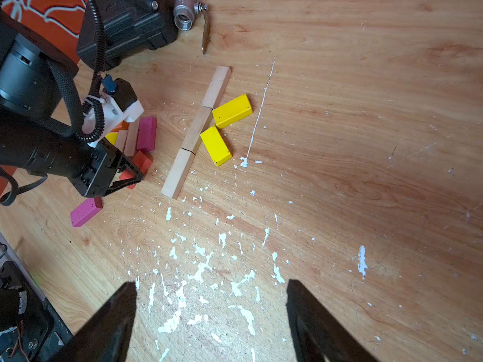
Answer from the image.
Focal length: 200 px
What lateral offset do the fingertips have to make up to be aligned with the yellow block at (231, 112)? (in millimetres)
right by 27
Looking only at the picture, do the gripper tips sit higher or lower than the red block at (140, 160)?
lower
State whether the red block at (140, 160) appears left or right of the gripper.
left
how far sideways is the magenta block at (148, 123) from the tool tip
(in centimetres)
left by 12.2
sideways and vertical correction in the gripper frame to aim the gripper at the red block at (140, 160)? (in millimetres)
left by 130, down by 50
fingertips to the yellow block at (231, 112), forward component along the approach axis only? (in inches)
10.5
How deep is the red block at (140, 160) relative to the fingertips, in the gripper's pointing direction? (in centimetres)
27.3
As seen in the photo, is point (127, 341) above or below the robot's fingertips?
below
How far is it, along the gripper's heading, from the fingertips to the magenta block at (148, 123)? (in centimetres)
31.9
